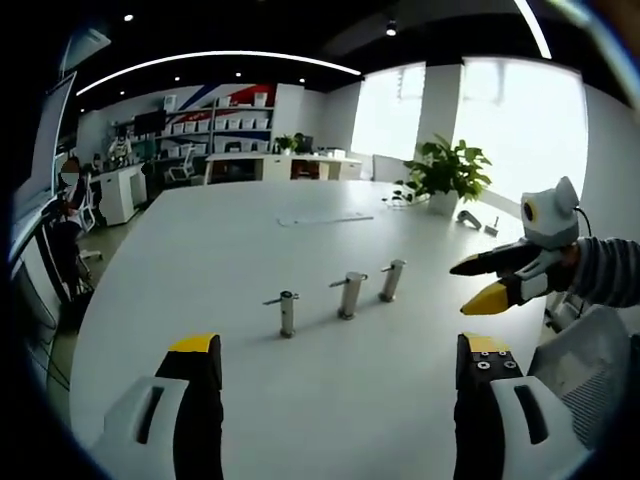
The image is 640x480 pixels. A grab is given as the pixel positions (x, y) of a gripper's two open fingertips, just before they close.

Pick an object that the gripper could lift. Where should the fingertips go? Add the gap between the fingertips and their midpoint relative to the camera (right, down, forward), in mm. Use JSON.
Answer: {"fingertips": [[266, 325], [304, 303]], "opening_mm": 55, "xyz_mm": [-52, 77, 220]}

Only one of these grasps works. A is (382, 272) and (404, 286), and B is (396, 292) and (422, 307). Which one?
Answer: A

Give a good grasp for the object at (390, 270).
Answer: [[384, 273], [401, 286]]

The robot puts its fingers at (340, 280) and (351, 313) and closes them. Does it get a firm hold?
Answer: Yes

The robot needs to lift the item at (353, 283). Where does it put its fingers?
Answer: [[315, 292], [375, 296]]

